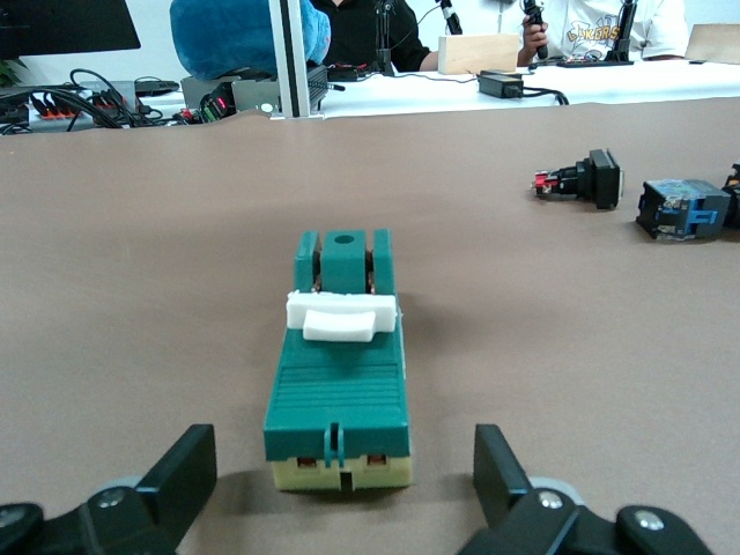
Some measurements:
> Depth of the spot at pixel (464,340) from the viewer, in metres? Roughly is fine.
0.21 m.
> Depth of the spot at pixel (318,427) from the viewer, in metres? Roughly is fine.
0.13 m.
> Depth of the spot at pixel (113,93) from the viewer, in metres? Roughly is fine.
0.75 m.
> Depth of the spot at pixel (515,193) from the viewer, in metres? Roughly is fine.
0.37 m.
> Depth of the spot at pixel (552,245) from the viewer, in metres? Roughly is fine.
0.29 m.
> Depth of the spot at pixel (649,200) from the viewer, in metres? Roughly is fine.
0.30 m.
